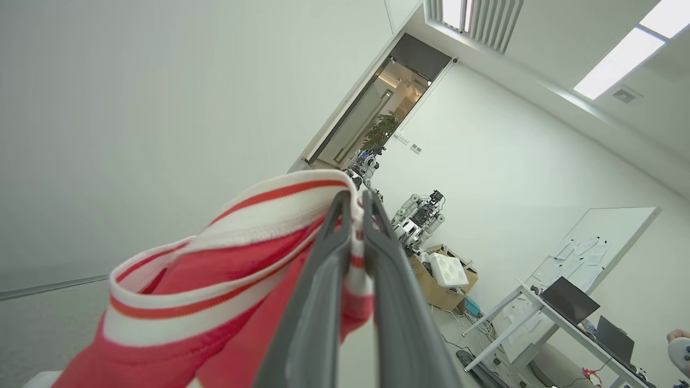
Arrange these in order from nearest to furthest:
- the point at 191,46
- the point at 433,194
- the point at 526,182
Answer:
the point at 191,46, the point at 433,194, the point at 526,182

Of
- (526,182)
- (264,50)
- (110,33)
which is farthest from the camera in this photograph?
(526,182)

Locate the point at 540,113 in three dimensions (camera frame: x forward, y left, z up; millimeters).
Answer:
(3706, -2818, 1027)

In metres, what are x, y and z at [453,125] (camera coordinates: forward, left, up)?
(4.009, -1.654, 0.904)

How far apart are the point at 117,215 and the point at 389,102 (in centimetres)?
403.2

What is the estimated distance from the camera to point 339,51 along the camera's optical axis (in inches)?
34.45

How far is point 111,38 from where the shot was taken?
0.420 m

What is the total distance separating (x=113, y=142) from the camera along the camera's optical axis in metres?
0.533

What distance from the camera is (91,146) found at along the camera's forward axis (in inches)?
19.81

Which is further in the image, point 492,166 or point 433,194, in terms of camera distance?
point 492,166

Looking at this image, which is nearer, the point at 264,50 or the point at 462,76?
the point at 264,50

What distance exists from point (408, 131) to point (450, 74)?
1027 millimetres

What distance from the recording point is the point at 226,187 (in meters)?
0.902

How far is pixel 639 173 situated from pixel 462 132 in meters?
2.291

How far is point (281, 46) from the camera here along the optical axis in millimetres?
695

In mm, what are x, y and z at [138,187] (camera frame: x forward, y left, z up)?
(647, 519, -6)

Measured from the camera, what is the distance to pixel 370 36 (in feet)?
3.124

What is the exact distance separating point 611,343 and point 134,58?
3.709 metres

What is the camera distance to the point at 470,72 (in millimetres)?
3921

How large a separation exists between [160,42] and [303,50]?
0.380 metres

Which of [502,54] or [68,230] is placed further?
[502,54]

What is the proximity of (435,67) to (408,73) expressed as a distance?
40.3 centimetres

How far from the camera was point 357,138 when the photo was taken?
4.370m
